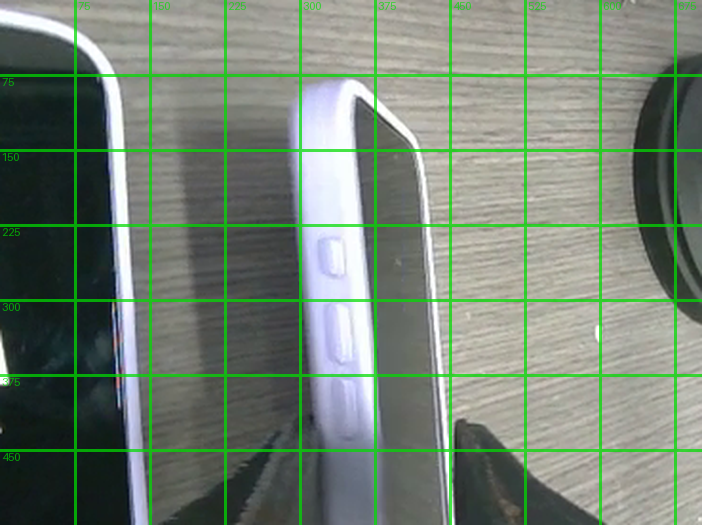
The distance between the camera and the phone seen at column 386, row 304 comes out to 151 mm.
